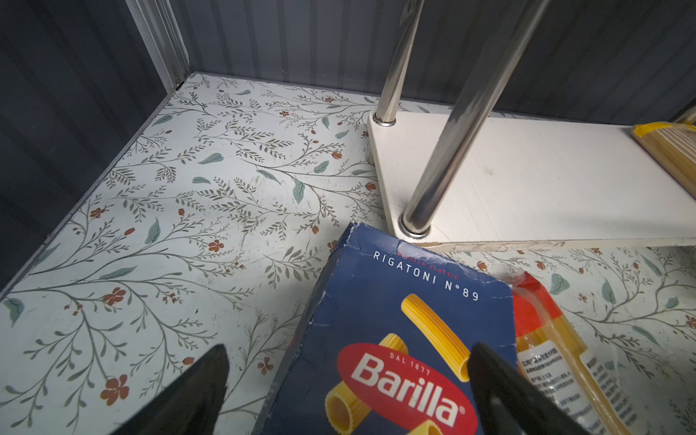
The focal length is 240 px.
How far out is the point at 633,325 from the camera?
10.44 inches

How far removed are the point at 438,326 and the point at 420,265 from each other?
0.146ft

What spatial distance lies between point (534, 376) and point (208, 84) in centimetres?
57.9

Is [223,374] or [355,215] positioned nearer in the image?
[223,374]

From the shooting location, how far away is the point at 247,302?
23.5 cm

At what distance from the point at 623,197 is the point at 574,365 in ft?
0.694

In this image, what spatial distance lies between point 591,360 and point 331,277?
0.761 feet

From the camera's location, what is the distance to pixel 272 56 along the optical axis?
1.578 ft

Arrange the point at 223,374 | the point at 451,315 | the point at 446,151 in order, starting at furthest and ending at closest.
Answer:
1. the point at 451,315
2. the point at 446,151
3. the point at 223,374

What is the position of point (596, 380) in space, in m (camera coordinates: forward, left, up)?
(0.199, -0.203, -0.124)

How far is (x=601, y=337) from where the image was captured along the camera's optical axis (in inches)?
9.99

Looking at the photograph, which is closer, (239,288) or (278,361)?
(278,361)

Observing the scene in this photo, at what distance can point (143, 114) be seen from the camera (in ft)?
1.414

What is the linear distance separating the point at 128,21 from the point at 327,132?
354mm

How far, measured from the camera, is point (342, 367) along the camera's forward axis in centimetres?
15.2

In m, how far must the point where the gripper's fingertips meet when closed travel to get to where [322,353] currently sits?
0.069

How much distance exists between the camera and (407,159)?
27.9 cm

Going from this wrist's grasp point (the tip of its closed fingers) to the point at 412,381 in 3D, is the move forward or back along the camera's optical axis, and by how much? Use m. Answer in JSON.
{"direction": "forward", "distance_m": 0.058}

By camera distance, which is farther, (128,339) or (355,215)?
(355,215)

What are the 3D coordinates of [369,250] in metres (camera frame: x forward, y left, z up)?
(0.204, -0.017, -0.026)

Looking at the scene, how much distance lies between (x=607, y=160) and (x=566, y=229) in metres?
0.172

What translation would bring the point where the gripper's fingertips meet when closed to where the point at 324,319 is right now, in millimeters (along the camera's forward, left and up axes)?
(73, 15, -14)

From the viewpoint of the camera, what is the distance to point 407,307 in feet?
0.599

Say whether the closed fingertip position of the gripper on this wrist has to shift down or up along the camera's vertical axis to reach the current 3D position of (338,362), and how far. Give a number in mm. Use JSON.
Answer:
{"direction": "down", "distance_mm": 34}

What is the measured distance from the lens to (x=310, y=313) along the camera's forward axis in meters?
0.171

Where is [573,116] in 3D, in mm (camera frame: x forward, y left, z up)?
(557, -515, 216)

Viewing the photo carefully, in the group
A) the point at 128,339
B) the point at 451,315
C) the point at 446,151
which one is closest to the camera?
the point at 446,151
